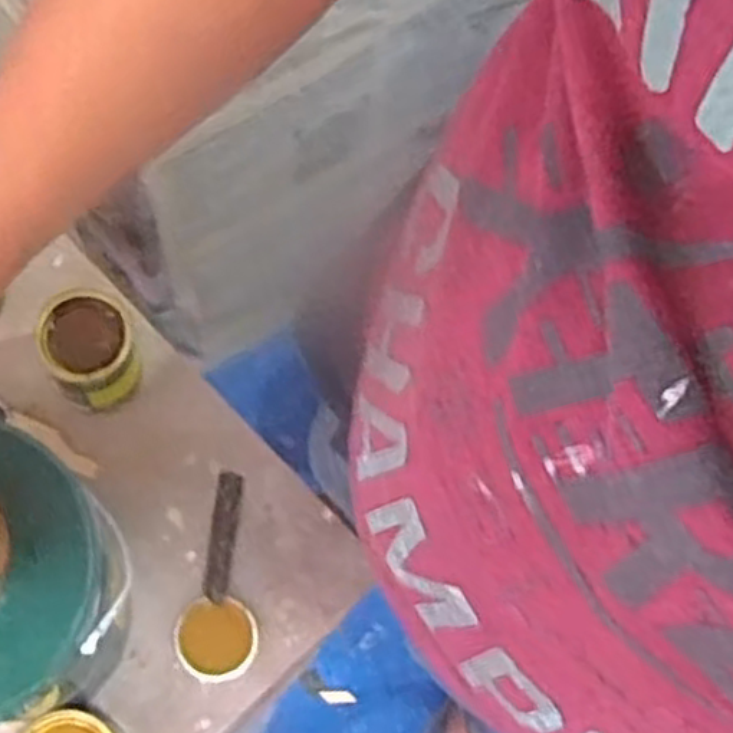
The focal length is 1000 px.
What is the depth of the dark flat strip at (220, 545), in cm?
76.5
